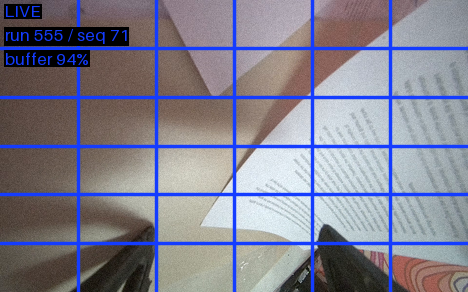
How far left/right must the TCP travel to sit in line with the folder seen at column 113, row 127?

left 47 mm

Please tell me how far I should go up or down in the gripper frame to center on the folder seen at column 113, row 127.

up 64 mm

